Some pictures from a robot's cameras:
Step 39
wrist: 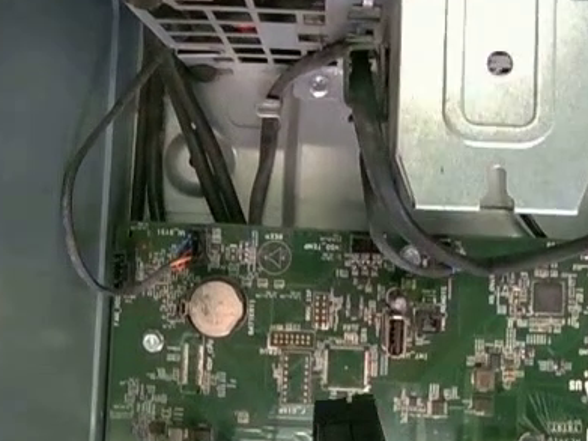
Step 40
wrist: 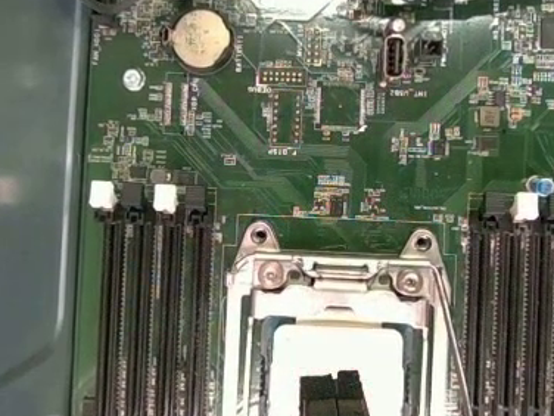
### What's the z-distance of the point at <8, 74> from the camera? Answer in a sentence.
From where the picture was taken, the point at <8, 74> is about 157 mm away.

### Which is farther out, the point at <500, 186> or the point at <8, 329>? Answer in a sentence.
When the point at <500, 186> and the point at <8, 329> are compared by camera distance, the farther is the point at <500, 186>.

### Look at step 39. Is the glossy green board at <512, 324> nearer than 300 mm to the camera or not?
Yes.

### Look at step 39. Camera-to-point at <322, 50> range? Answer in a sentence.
Seen from the camera, the point at <322, 50> lies at a depth of 196 mm.

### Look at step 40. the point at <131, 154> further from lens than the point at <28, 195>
Yes.

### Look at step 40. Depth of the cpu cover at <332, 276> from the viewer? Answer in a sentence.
The cpu cover at <332, 276> lies at roughly 196 mm from the camera.

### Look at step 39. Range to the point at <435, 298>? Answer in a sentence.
Relative to the camera, the point at <435, 298> sits at a depth of 222 mm.

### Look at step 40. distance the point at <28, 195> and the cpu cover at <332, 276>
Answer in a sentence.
The distance of the point at <28, 195> from the cpu cover at <332, 276> is about 97 mm.

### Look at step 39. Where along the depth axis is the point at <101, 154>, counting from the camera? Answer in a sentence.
Seen from the camera, the point at <101, 154> lies at a depth of 213 mm.

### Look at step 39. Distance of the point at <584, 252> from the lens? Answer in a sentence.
Along the camera's viewing axis, the point at <584, 252> is 211 mm out.

